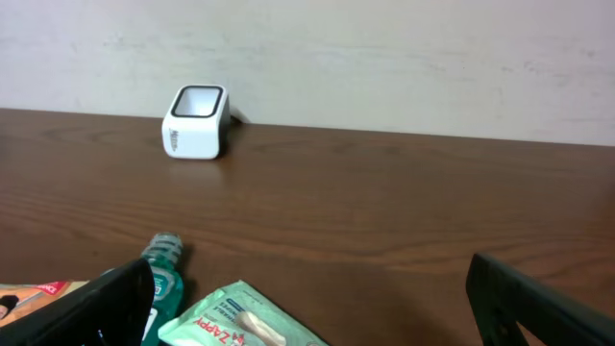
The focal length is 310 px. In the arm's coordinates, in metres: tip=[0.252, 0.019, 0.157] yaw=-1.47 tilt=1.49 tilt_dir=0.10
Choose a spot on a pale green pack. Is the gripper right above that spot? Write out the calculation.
Pale green pack: pixel (204, 327)
Going straight down, the gripper lands: below the image
Gap right in the image ~ -0.070 m
Gap up in the image ~ 0.070 m
Image right, in the arm's axes = (cos(yaw), sin(yaw)) = (cos(-1.47), sin(-1.47)) = (0.101, -0.995)
Image up, in the arm's axes = (-sin(yaw), cos(yaw)) = (0.995, 0.101)
Move = gap right * image right + gap up * image up = -0.070 * (0.101, -0.995) + 0.070 * (0.995, 0.101) = (0.063, 0.077) m
New position = tip + move = (0.252, 0.019) + (0.063, 0.077) = (0.315, 0.096) m
Length of the move = sqrt(0.063**2 + 0.077**2) = 0.099 m
Lined up (within 0.02 m)? 0.099 >= 0.02, so no
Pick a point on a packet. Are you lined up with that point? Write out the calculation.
Packet: pixel (24, 298)
Going straight down, the gripper lands: below the image
Gap right in the image ~ -0.202 m
Gap up in the image ~ 0.084 m
Image right, in the arm's axes = (cos(yaw), sin(yaw)) = (cos(-1.47), sin(-1.47)) = (0.101, -0.995)
Image up, in the arm's axes = (-sin(yaw), cos(yaw)) = (0.995, 0.101)
Move = gap right * image right + gap up * image up = -0.202 * (0.101, -0.995) + 0.084 * (0.995, 0.101) = (0.063, 0.209) m
New position = tip + move = (0.252, 0.019) + (0.063, 0.209) = (0.315, 0.228) m
Length of the move = sqrt(0.063**2 + 0.209**2) = 0.218 m
Lined up (within 0.02 m)? 0.218 >= 0.02, so no
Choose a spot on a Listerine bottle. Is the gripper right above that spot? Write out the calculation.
Listerine bottle: pixel (160, 254)
Going straight down, the gripper lands: below the image
Gap right in the image ~ -0.130 m
Gap up in the image ~ 0.143 m
Image right, in the arm's axes = (cos(yaw), sin(yaw)) = (cos(-1.47), sin(-1.47)) = (0.101, -0.995)
Image up, in the arm's axes = (-sin(yaw), cos(yaw)) = (0.995, 0.101)
Move = gap right * image right + gap up * image up = -0.130 * (0.101, -0.995) + 0.143 * (0.995, 0.101) = (0.129, 0.144) m
New position = tip + move = (0.252, 0.019) + (0.129, 0.144) = (0.381, 0.163) m
Length of the move = sqrt(0.129**2 + 0.144**2) = 0.193 m
Lined up (within 0.02 m)? 0.193 >= 0.02, so no
